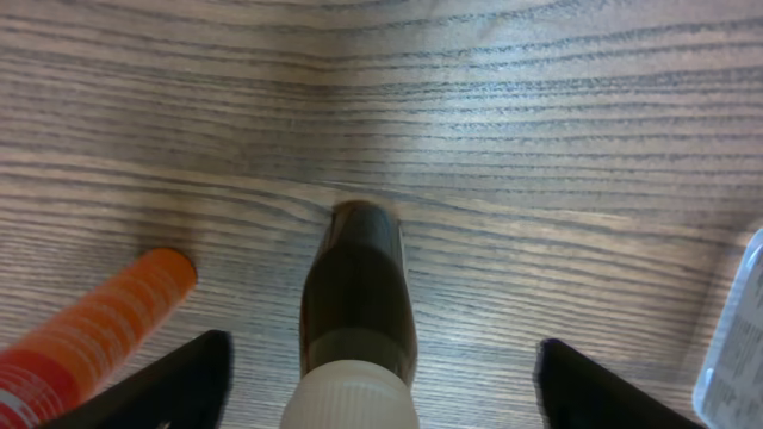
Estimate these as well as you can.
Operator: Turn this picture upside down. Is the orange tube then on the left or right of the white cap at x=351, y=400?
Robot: right
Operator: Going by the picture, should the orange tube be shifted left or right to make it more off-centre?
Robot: left
